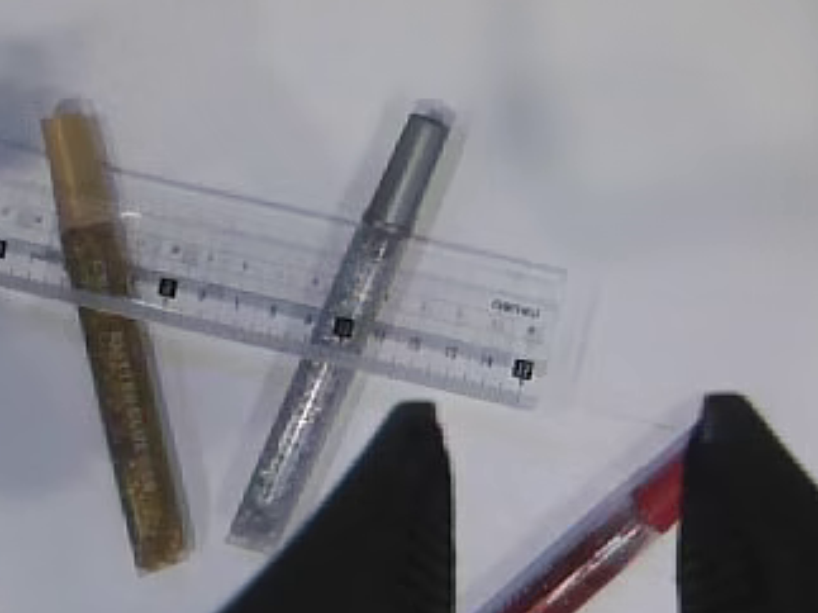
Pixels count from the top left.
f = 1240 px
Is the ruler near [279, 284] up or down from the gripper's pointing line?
down

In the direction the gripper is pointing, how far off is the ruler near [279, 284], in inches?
8 in

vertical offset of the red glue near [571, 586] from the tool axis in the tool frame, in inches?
down: 7 in

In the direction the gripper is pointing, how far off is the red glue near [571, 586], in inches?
6 in

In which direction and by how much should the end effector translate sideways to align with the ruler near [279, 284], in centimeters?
left: 7 cm

